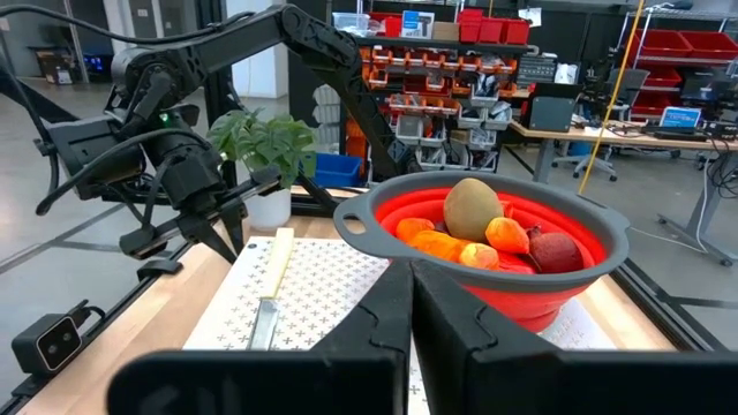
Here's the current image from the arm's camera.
Which one is deeper in the image, the spot at pixel (677, 127) or the dark red ball at (555, 249)? spot at pixel (677, 127)
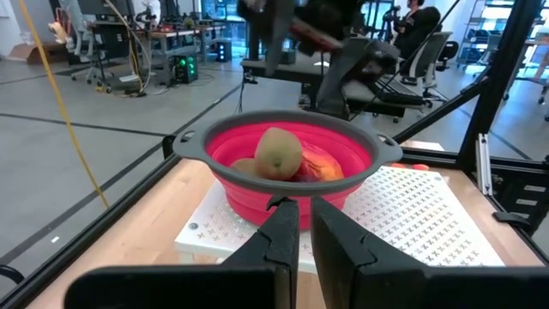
Which one is deeper in the image, the spot at pixel (345, 257) or the spot at pixel (286, 172)? spot at pixel (286, 172)
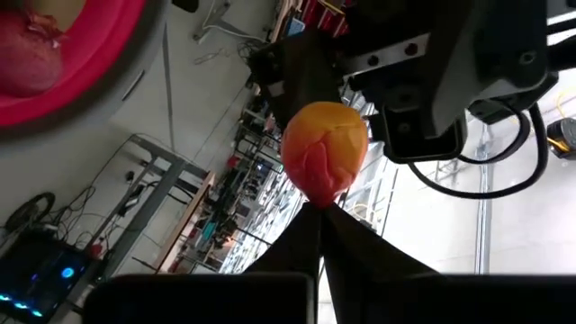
Which one is deeper in the image, the spot at pixel (120, 133) or the red-orange oblong fruit at (324, 148)? spot at pixel (120, 133)
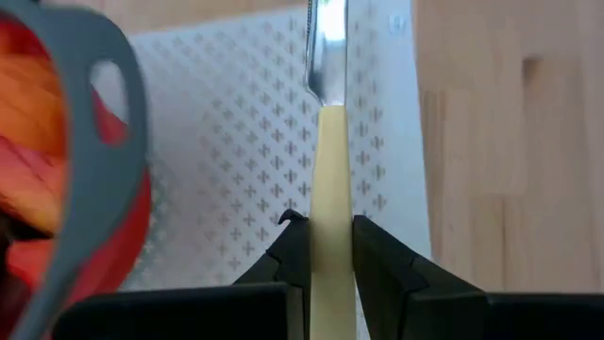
Which one is deeper in the image, the spot at pixel (262, 34) or the knife at (331, 179)? spot at pixel (262, 34)
